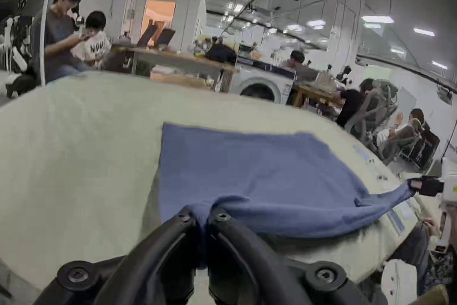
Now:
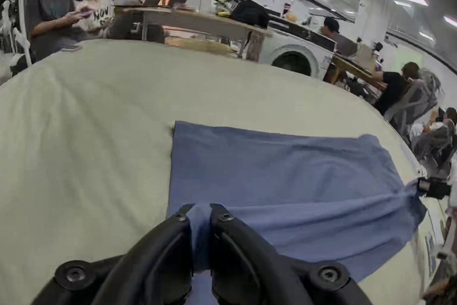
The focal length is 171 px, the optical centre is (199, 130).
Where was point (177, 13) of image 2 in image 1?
[162, 53]
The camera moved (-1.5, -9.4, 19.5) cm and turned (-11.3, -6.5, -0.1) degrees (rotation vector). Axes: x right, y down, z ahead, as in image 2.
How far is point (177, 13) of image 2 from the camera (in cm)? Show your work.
In image 1: (162, 53)
Lens distortion: too large to triangulate
Depth ≈ 83.9 cm
